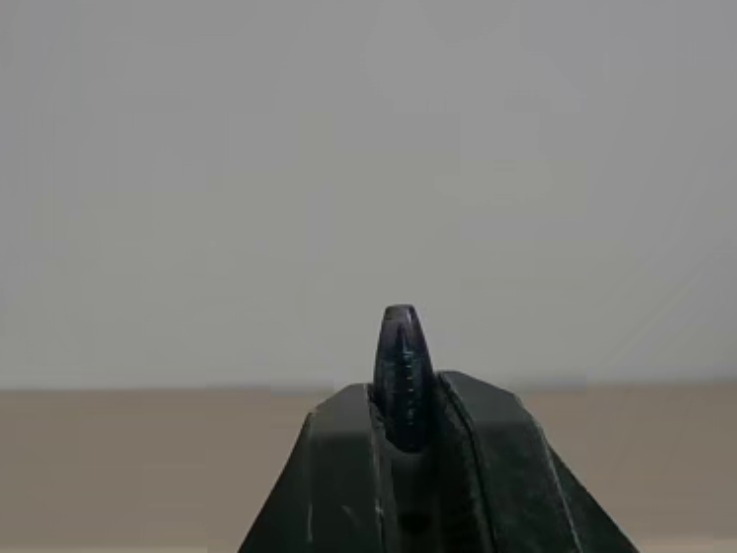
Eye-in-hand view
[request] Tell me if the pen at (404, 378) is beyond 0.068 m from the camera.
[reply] Yep
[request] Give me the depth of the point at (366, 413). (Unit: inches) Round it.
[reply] 3 in
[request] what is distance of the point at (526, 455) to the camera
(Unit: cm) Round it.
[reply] 7 cm
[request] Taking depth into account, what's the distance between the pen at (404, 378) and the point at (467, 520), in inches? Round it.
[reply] 1 in
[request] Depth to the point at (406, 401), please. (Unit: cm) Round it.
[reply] 9 cm
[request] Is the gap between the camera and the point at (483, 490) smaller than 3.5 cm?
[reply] Nope
